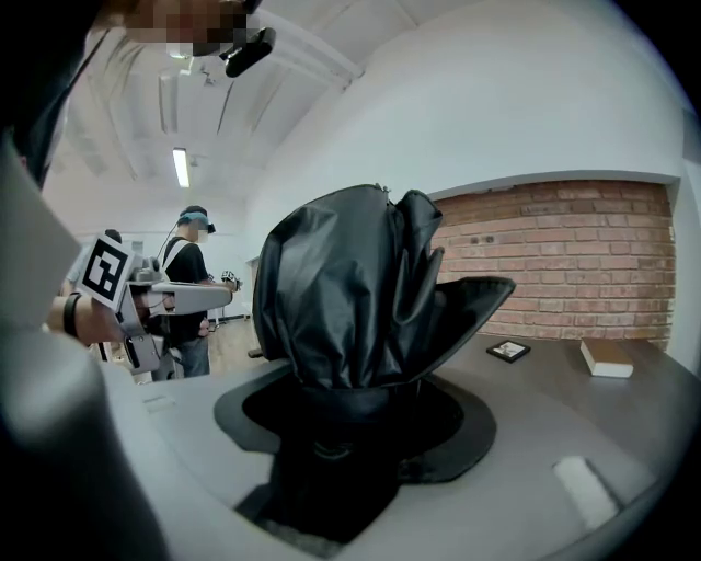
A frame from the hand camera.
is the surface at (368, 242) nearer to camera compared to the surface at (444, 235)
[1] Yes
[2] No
1
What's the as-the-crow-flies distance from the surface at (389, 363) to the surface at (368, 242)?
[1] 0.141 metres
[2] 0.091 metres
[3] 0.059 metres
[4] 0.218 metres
3
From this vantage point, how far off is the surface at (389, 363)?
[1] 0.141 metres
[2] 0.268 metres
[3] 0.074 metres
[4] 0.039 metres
3
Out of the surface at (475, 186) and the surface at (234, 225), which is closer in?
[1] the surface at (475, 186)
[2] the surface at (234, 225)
1
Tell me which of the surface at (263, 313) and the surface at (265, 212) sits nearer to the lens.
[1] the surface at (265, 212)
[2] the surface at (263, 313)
2
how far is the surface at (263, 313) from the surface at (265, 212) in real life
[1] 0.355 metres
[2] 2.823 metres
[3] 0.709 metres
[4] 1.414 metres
2
